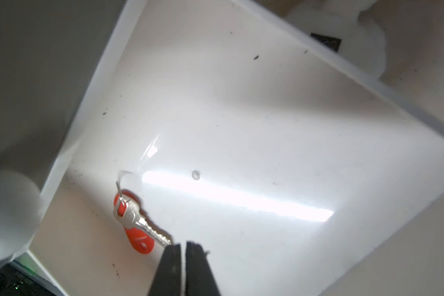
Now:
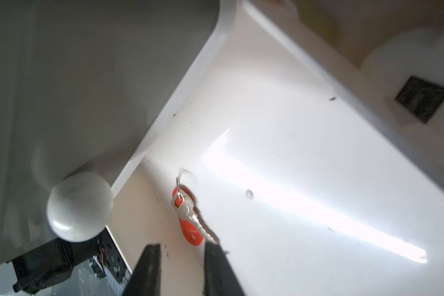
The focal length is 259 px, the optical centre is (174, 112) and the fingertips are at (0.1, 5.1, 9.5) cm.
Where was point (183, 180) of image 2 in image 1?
[124, 184]
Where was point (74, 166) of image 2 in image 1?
out of view
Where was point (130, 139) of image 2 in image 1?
[53, 122]
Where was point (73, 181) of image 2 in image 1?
out of view
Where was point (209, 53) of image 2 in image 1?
[135, 7]
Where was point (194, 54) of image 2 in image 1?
[120, 6]
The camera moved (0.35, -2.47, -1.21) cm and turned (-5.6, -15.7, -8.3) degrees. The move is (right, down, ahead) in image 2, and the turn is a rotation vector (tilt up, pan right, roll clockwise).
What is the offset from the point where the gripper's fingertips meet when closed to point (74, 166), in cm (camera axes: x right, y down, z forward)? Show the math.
In image 1: out of view, so can't triangulate
Estimated depth ≈ 11.5 cm
Right of the camera = (x - centre x) * depth / focal length = (74 - 174) * 11.5 / 259 = -4.4 cm
Down from the camera = (y - centre y) * depth / focal length = (166 - 112) * 11.5 / 259 = 2.4 cm
Offset = (right, down, depth) - fingertips = (-4.4, 2.4, 11.5) - (0.1, 5.1, 9.5) = (-4.5, -2.7, 2.0) cm
Between the fingers? no
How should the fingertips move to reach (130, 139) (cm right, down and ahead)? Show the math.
In image 1: (53, 122)
Lens distortion: small
Corrected for the turn = (53, 122) rotated by (5.6, 15.7, 8.3) degrees = (133, 85)
Parallax in y = 85 - 139 = -54 px
Pixels from centre = 85 - 112 = -27 px
Depth = (focal length * move down - pixels from centre * move ahead) / parallax = (259 * (-2.47) - (-27) * (-1.21)) / (-54) = (-639.73 - 32.67) / (-54) = -672.4 / (-54) = 12.5 cm
Right of the camera = (x - centre x) * depth / focal length = (130 - 174) * 12.5 / 259 = -2.1 cm
Down from the camera = (y - centre y) * depth / focal length = (139 - 112) * 12.5 / 259 = 1.3 cm
Offset = (right, down, depth) - fingertips = (-2.1, 1.3, 12.5) - (0.1, 5.1, 9.5) = (-2.2, -3.8, 3.0) cm
Between the fingers? no
